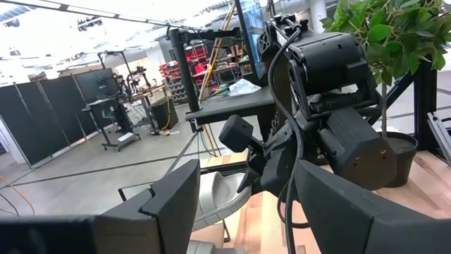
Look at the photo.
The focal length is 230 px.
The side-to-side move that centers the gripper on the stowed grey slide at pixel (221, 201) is 0.020 m left.
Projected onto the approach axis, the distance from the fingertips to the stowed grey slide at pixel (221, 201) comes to 0.204 m.
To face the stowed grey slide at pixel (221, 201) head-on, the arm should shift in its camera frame down.
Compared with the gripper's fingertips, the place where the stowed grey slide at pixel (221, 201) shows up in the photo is lower.
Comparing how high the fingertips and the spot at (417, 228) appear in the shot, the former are higher.
